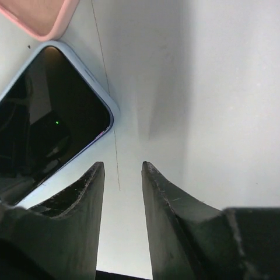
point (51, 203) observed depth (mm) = 79
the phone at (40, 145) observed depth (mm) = 183
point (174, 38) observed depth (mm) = 143
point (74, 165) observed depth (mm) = 194
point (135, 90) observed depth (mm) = 160
